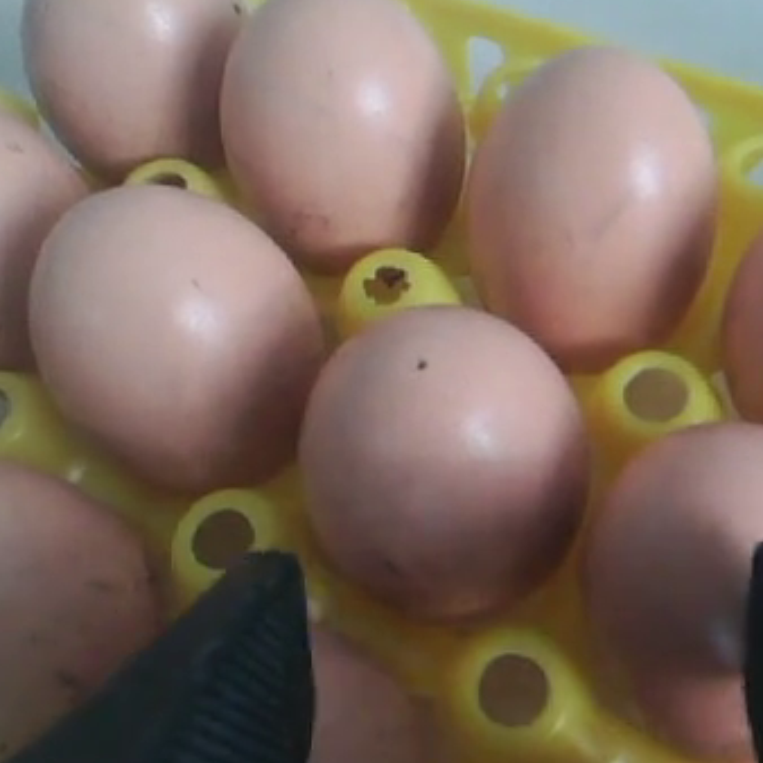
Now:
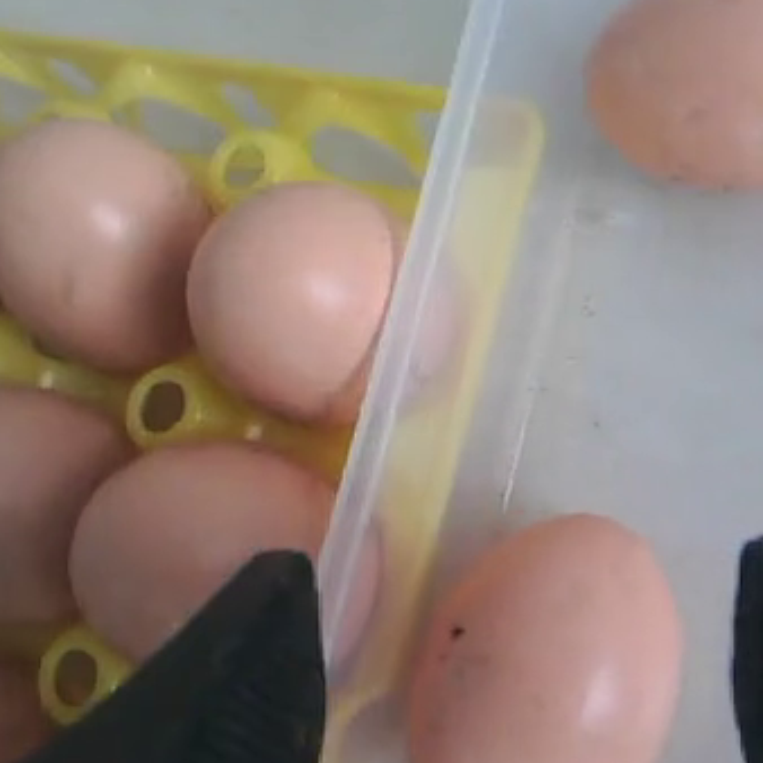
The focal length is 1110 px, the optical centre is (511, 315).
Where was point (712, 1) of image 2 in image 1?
out of view
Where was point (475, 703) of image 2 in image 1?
out of view
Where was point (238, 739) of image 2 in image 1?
on the gripper
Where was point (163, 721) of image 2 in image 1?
on the gripper
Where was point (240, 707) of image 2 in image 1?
on the gripper
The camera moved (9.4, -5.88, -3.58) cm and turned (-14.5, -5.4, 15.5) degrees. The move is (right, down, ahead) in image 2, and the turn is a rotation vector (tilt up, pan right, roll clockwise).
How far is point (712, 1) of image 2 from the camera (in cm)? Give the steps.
Same point in image 1: out of view, so can't triangulate
Estimated depth ≈ 19.8 cm
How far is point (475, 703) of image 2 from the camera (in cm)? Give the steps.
Same point in image 1: out of view, so can't triangulate
Estimated depth ≈ 16.9 cm
